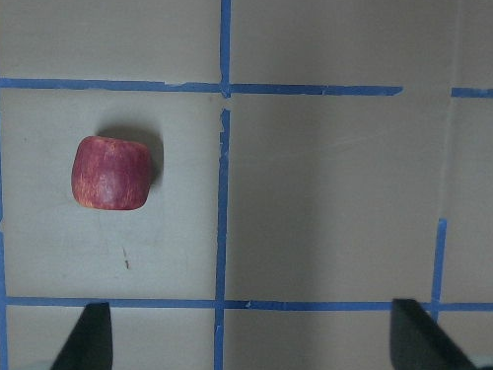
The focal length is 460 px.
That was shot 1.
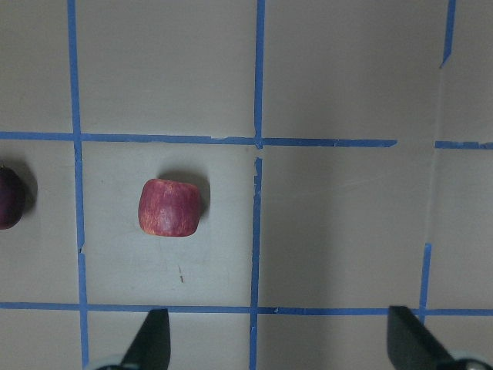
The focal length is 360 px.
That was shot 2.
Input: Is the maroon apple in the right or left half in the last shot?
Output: left
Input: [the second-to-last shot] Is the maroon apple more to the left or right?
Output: left
